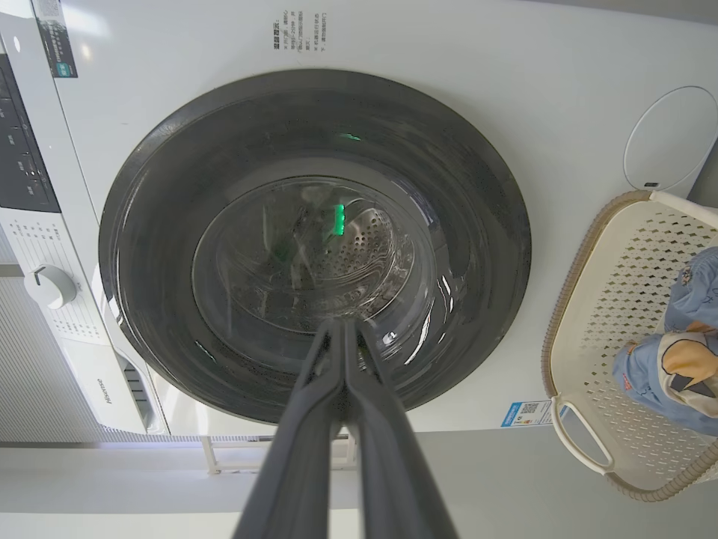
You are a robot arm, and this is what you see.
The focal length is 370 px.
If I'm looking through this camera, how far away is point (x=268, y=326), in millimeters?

506 millimeters from the camera.

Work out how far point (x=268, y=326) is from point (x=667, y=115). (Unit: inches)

Close to 19.7 inches.

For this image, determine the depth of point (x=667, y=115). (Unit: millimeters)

Maybe 371 millimeters.

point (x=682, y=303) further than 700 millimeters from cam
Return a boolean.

False

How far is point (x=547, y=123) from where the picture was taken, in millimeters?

Its depth is about 363 millimeters.

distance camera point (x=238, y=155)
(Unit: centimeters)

The camera is 31.8 centimeters from point (x=238, y=155).

